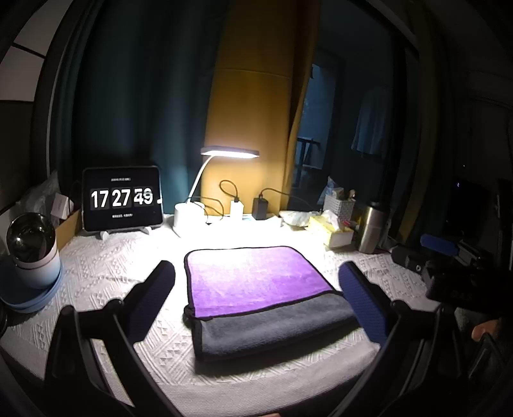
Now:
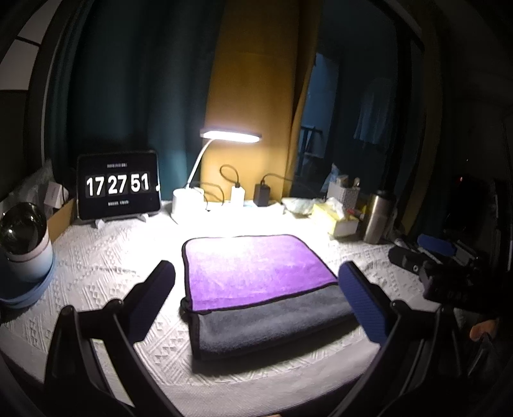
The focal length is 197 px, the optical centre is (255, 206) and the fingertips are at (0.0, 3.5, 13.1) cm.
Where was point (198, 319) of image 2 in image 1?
[201, 325]
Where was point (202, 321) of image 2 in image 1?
[204, 326]
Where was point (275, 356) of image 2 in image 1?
[273, 359]
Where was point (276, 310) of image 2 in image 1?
[274, 316]
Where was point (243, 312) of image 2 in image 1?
[243, 318]
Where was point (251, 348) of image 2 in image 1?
[250, 351]
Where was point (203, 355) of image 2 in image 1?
[206, 357]
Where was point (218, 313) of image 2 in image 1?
[219, 319]
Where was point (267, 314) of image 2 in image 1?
[265, 320]
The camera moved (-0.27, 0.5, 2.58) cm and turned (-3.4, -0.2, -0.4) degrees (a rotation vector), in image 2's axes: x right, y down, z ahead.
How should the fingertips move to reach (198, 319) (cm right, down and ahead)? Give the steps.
Match in image 1: (201, 325)
Lens distortion: too large to triangulate
Estimated depth ~ 23.4 cm
Right of the camera ~ -7.9 cm
Down from the camera ~ 15.8 cm
From the fingertips = (right, down, depth) - fingertips = (-7.9, 15.8, 23.4) - (0.0, 3.5, 13.1) = (-7.9, 12.3, 10.3) cm
If I closed now, would that point be between the fingertips? no
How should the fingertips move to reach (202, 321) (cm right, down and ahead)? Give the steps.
Match in image 1: (204, 326)
Lens distortion: too large to triangulate
Estimated depth ~ 23.7 cm
Right of the camera ~ -7.5 cm
Down from the camera ~ 16.1 cm
From the fingertips = (right, down, depth) - fingertips = (-7.5, 16.1, 23.7) - (0.0, 3.5, 13.1) = (-7.5, 12.6, 10.6) cm
If I closed now, would that point be between the fingertips? no
